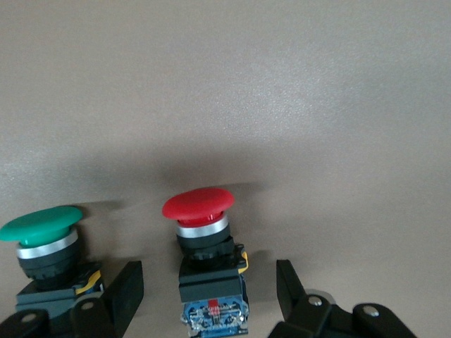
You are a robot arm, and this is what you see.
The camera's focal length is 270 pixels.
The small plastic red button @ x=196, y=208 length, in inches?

I'd say 1.5 in.

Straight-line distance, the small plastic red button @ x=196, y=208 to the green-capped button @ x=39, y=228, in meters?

My estimate is 0.083 m.

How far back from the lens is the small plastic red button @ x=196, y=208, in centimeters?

It's about 14.1 cm away.

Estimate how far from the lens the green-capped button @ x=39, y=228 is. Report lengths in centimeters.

Its depth is about 14.1 cm.

